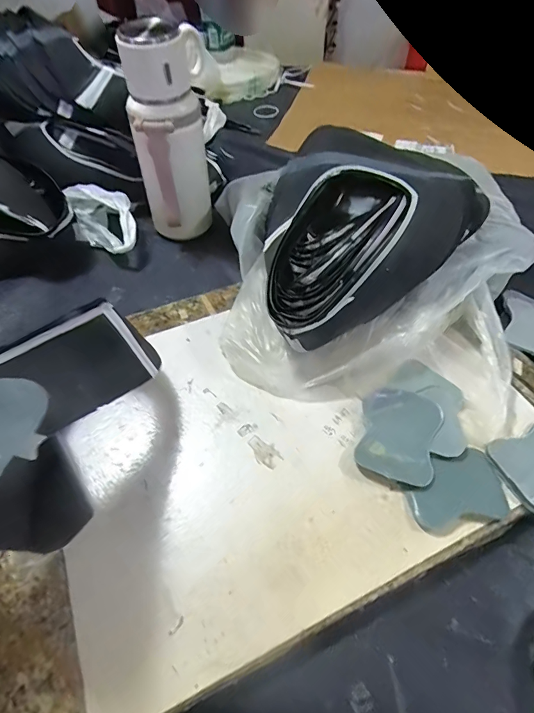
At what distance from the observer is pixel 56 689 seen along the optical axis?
242 millimetres

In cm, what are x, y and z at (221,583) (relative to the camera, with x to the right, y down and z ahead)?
(-3.1, 15.2, 27.7)

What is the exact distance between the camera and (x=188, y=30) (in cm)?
43.2

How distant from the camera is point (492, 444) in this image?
0.335 meters

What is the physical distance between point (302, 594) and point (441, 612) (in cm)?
9.6

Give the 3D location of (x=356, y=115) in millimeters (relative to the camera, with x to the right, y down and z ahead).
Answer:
(173, -466, 798)

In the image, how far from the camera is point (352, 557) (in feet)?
0.940

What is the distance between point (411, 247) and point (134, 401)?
0.282m

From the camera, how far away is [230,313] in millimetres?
430

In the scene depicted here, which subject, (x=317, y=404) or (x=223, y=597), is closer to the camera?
(x=223, y=597)

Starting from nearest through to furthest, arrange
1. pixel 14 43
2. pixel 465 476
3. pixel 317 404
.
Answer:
pixel 465 476 < pixel 317 404 < pixel 14 43

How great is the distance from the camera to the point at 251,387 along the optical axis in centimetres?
37.7

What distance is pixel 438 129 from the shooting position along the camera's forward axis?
769 mm

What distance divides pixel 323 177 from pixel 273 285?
147mm

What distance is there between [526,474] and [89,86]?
25.29 inches

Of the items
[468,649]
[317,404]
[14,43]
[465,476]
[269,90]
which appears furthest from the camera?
[269,90]

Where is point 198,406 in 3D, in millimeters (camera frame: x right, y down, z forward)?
(-61, 45, 368)

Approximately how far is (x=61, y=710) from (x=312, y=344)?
0.972 feet

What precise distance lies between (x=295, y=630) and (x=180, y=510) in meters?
0.113

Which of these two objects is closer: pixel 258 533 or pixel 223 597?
pixel 223 597

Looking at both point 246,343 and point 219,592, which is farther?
point 246,343

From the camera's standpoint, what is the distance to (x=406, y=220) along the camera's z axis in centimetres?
37.0

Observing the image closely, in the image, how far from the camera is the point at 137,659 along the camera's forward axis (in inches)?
9.84
